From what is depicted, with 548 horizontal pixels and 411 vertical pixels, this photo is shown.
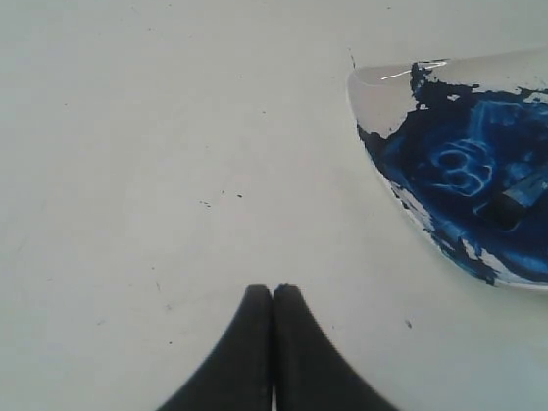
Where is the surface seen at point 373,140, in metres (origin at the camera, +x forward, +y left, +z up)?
(0.361, -0.075, 0.048)

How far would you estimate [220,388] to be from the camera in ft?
0.244

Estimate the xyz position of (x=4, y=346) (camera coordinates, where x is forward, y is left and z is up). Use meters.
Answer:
(0.244, 0.135, -0.071)

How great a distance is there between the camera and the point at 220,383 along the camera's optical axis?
76mm

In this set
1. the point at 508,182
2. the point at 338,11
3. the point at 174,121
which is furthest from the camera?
the point at 338,11

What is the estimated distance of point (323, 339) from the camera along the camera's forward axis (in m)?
0.089

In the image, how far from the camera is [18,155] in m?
0.350

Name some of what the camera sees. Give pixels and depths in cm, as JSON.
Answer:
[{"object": "square white dish", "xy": [377, 82], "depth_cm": 41.4}]

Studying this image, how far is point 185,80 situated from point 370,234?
226 mm

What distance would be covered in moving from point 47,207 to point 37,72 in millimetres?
181

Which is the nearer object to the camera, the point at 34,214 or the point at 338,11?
the point at 34,214

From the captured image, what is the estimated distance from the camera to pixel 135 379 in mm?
235

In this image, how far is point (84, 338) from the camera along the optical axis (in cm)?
24.9

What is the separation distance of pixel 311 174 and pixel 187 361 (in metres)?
0.159

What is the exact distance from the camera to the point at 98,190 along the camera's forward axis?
0.326m

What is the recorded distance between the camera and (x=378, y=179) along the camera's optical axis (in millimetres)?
341

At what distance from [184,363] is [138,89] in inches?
10.24

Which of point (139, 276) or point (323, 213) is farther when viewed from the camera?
point (323, 213)
